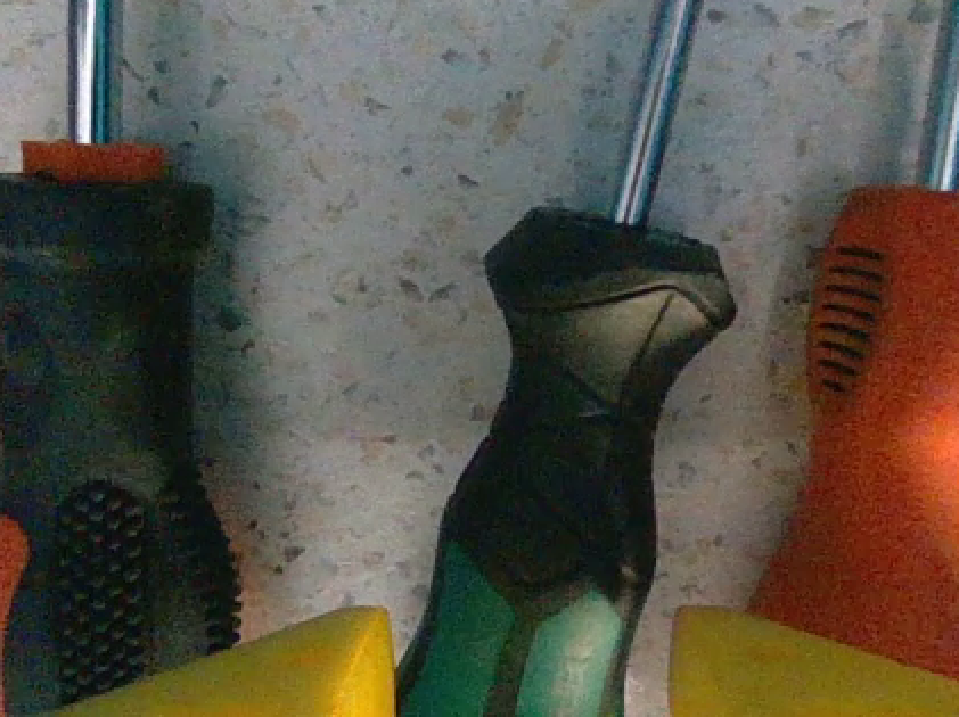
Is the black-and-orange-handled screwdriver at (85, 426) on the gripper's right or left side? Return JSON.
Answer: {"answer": "left"}
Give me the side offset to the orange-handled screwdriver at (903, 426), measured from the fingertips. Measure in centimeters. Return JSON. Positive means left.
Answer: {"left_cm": -3.9}
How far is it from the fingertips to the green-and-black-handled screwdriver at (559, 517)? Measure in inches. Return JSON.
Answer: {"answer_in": 0.6}
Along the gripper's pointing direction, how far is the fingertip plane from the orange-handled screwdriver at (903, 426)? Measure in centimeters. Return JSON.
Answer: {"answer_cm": 1.0}
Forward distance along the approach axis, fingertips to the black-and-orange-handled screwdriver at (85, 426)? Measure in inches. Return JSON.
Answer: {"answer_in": 0.4}
